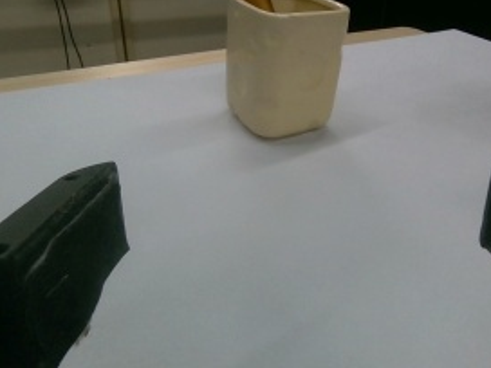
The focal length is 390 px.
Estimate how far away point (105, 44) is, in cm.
143.3
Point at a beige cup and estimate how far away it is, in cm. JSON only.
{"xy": [284, 44], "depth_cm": 29.0}
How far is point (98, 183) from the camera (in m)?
0.078
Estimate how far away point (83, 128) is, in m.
0.339
